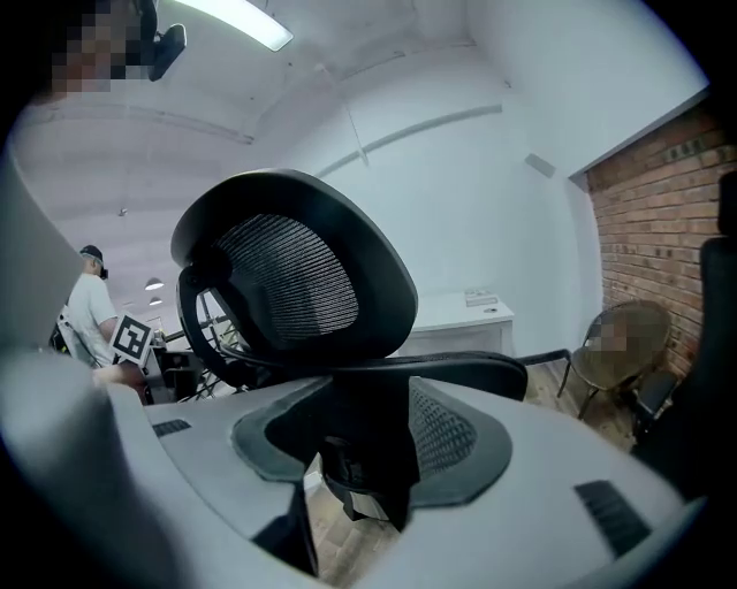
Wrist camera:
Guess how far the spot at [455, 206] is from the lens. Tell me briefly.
Estimated at 4 ft.
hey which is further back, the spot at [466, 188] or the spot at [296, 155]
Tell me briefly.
The spot at [296, 155] is deeper.
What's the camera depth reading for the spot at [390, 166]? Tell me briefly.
It's about 4 ft away.
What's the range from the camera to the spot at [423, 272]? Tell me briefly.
5 ft, roughly.
